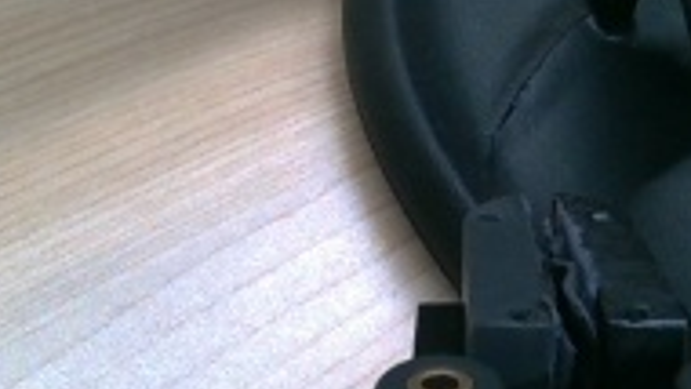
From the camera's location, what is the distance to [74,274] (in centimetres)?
15.9

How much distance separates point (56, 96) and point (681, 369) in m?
0.14

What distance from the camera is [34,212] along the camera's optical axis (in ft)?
0.54

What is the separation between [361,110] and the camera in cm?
17.5

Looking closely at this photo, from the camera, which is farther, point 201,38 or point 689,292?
point 201,38

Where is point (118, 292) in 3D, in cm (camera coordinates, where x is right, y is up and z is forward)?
(-4.3, -1.9, 15.9)

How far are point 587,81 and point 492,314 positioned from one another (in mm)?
113

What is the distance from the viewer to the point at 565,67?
178 millimetres

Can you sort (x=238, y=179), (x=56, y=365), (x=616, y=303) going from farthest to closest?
(x=238, y=179), (x=56, y=365), (x=616, y=303)

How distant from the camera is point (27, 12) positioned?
0.18 meters

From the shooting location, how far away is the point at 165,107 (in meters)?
0.18

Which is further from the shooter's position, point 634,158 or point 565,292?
point 634,158

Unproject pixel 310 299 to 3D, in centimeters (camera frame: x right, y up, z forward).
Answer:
(-0.7, -2.2, 16.3)

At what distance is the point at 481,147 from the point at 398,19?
0.109 ft

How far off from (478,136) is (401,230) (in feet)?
0.09

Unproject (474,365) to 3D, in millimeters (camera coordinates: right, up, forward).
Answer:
(13, -17, 75)

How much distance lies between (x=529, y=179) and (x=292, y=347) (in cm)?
5.9

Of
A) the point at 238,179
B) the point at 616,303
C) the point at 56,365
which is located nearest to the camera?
the point at 616,303

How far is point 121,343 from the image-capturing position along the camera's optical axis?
0.507 ft

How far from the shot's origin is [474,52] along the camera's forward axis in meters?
0.17

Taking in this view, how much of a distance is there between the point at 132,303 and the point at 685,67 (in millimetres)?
135

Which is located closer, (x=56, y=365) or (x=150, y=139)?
(x=56, y=365)

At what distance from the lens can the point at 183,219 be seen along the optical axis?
0.547 ft
